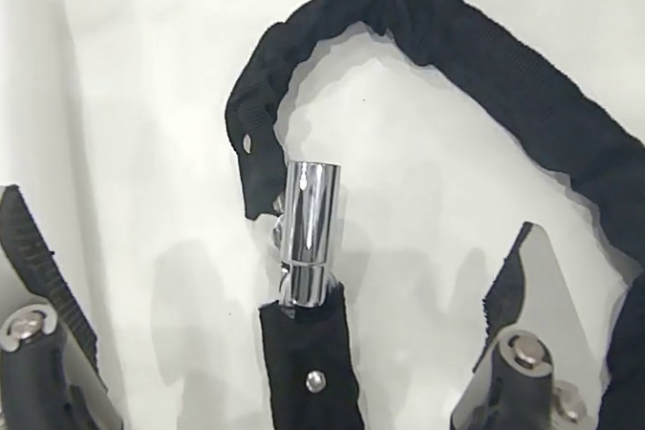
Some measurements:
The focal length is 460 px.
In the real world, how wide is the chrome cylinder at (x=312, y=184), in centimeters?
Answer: Approximately 1.7 centimeters.
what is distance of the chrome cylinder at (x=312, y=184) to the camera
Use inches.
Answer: About 5.9 inches.
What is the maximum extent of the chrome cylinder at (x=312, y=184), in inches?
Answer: About 1.9 inches, I think.
